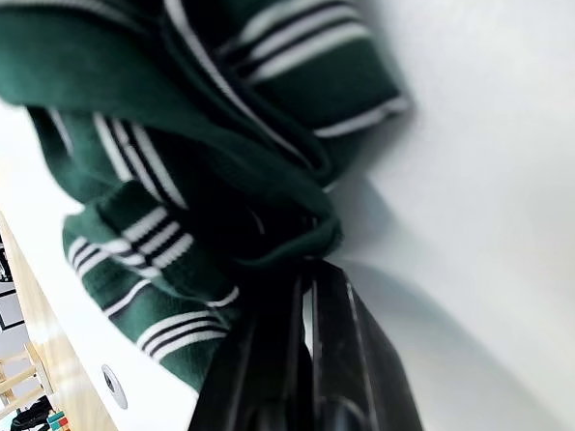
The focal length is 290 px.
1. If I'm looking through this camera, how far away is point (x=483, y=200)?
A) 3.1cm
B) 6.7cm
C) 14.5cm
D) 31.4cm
B) 6.7cm
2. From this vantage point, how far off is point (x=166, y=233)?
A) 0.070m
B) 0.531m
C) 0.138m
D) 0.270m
A) 0.070m
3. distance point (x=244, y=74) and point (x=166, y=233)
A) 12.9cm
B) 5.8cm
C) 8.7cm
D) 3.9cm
D) 3.9cm
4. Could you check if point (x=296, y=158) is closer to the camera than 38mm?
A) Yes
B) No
B) No
